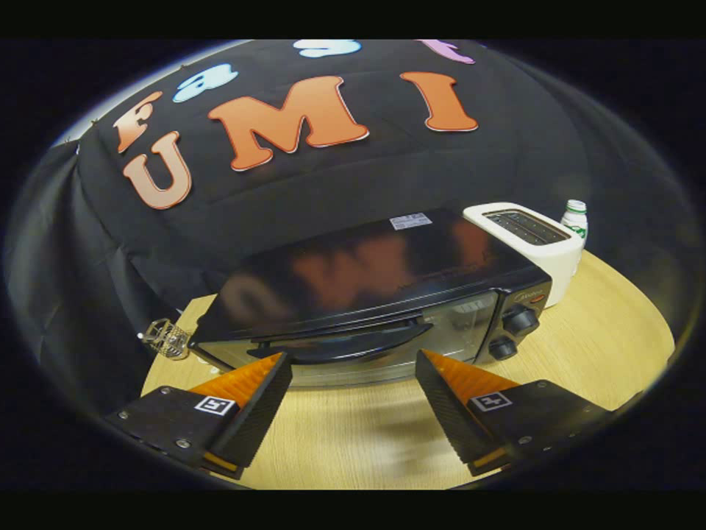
> How far do you reckon the toaster oven at (383, 294) is from the surface at (531, 255)? Answer in a sentence.
The Euclidean distance from the toaster oven at (383, 294) to the surface at (531, 255) measures 20.9 cm.
> need distance the surface at (496, 380) to the surface at (341, 253)
Answer in a sentence.
The distance from the surface at (496, 380) to the surface at (341, 253) is 23.2 cm.
> Is the toaster oven at (383, 294) less than 26 cm away from where the picture was taken? True or false?
true
> What's the distance from my viewpoint to the surface at (476, 270)? Answer in a sentence.
Seen from the camera, the surface at (476, 270) lies at a depth of 19.0 cm.
> Estimate the distance that separates the surface at (476, 270) and the surface at (434, 271). Answer in a sentence.
From the surface at (476, 270) to the surface at (434, 271) it is 3.8 cm.
